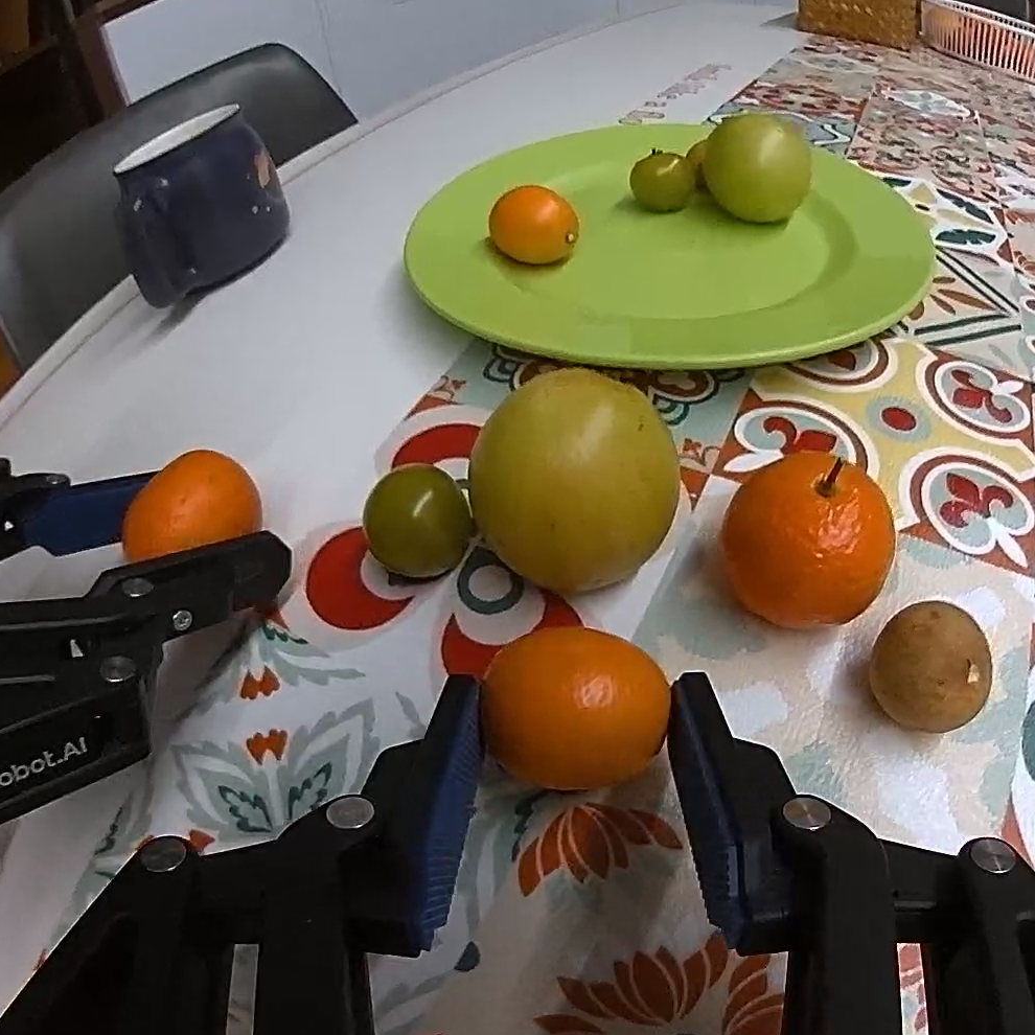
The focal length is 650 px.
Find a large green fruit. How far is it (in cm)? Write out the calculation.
Position in the image: (575, 484)
Endpoints: (511, 396), (639, 566)
Span in pixels = sqrt((639 - 511)^2 + (566 - 396)^2) = 213 px
True span: about 4.7 cm
Depth = focal length * true span / span in pixels = 650 * 4.7 / 213 = 14.3 cm
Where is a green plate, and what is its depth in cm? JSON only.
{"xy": [697, 286], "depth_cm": 23.0}
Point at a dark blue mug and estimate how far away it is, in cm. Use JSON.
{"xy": [203, 206], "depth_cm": 25.7}
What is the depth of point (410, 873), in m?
0.068
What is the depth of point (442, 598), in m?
0.163
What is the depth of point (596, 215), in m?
0.274
